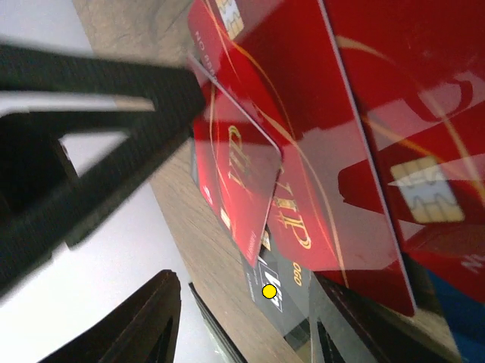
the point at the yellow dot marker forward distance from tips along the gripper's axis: 4 centimeters
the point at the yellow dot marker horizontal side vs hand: right
